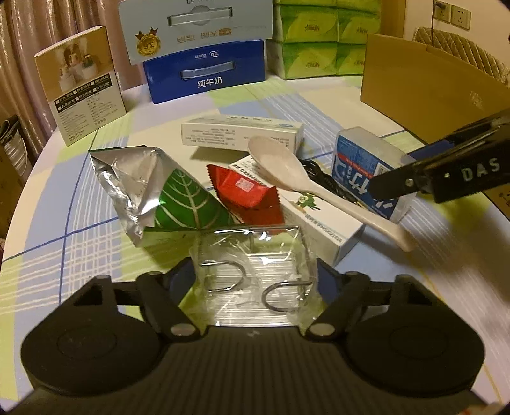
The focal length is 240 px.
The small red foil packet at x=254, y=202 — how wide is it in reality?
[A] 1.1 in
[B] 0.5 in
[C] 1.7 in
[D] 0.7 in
A
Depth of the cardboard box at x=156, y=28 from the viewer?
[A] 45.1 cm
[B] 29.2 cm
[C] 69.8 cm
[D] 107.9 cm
B
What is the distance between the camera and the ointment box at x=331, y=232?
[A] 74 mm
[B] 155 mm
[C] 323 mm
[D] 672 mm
B
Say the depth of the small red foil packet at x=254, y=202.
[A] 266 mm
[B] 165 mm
B
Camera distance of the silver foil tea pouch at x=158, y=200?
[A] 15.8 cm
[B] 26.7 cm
A
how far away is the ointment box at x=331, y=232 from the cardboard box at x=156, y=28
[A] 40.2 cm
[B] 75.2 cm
A
